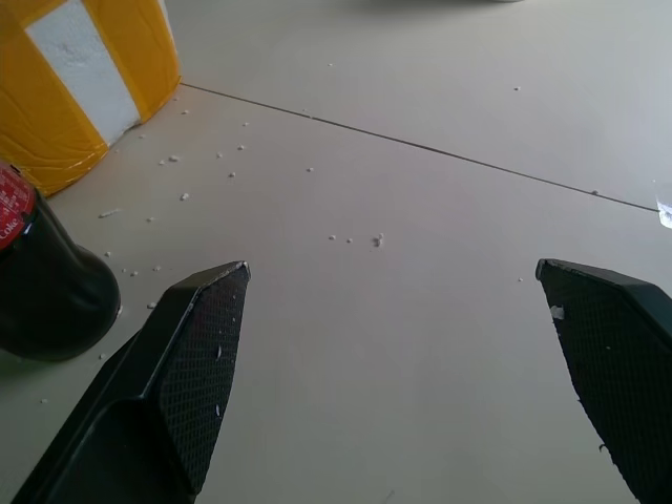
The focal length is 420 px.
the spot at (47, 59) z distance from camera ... 22 cm
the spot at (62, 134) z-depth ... 24 cm
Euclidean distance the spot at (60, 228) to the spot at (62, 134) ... 10 cm
